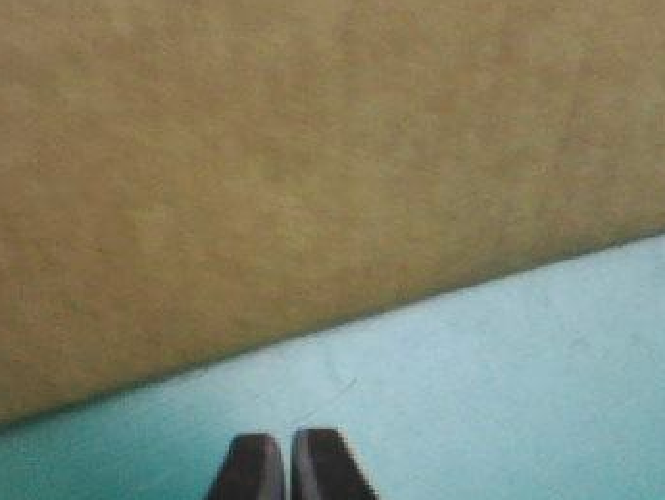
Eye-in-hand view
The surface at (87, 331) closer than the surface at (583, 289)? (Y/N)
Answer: Y
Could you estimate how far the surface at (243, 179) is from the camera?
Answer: approximately 0.152 m
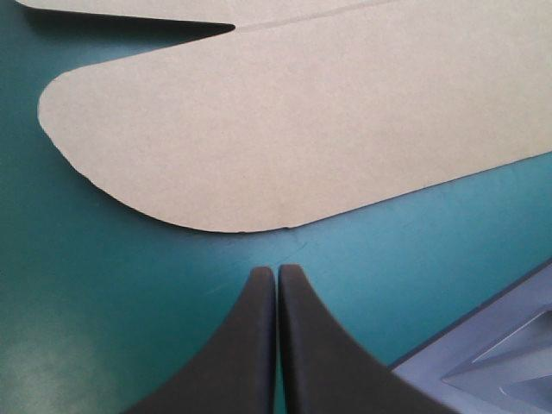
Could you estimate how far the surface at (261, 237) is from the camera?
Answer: approximately 0.199 m
